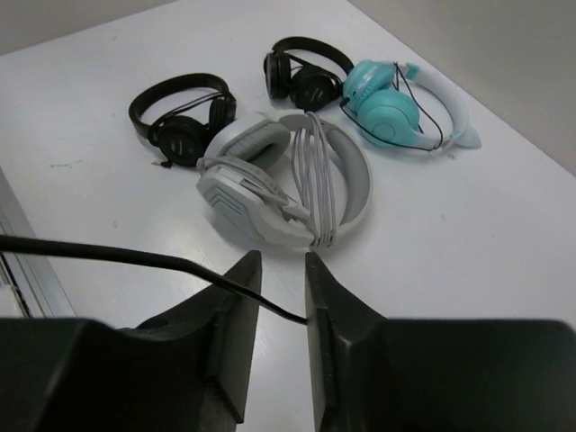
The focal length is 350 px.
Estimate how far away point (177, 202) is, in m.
0.468
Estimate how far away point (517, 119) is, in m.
0.589
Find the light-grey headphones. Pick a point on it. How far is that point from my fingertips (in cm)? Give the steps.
Where the fingertips would meet: pixel (281, 258), depth ≈ 14.9 cm
Light-grey headphones: pixel (235, 184), depth ≈ 37.9 cm
Forward = object depth - fingertip depth = 37.9 - 14.9 = 23.0 cm
Right of the fingertips ≈ -5.9 cm
Down from the fingertips ≈ -5.1 cm
Distance = sqrt(forward^2 + right^2 + down^2) = sqrt(23.0^2 + (-5.9)^2 + (-5.1)^2) = 24.3 cm
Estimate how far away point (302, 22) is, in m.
0.687
